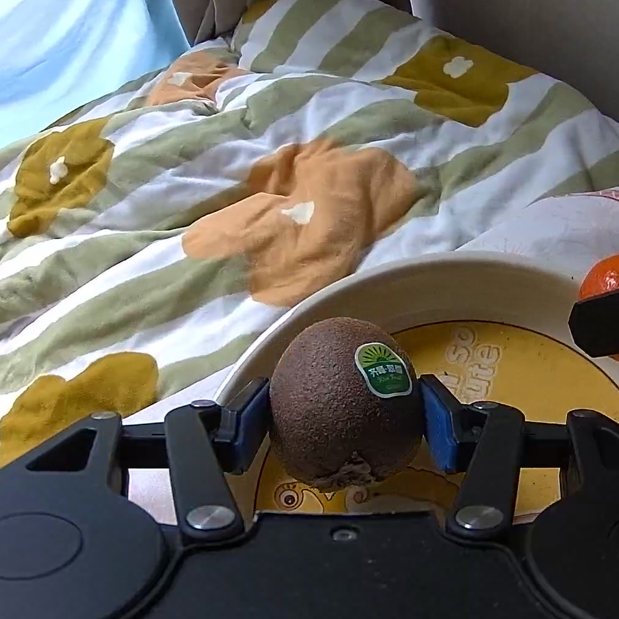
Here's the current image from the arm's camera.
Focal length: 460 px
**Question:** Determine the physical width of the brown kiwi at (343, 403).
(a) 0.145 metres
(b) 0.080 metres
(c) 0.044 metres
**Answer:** c

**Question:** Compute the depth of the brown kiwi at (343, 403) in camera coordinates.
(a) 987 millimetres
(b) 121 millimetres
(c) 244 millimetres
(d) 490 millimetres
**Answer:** b

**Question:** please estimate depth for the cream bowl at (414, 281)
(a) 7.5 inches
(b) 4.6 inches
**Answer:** a

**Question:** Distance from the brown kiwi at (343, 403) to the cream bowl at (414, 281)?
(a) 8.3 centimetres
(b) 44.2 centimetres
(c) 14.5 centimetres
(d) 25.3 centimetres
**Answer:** a

